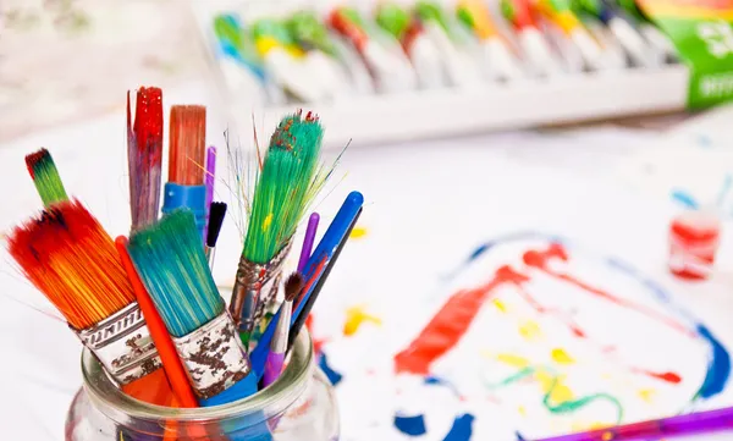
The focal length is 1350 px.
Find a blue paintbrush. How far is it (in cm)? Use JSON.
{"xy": [313, 273], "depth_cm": 47.8}
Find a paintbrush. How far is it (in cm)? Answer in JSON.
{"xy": [276, 215], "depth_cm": 46.0}
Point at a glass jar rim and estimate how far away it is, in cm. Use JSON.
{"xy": [199, 414], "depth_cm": 46.2}
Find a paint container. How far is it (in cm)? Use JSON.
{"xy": [694, 244], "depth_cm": 68.3}
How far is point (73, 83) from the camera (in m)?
0.91
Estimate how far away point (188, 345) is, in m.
0.46
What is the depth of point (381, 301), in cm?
66.9
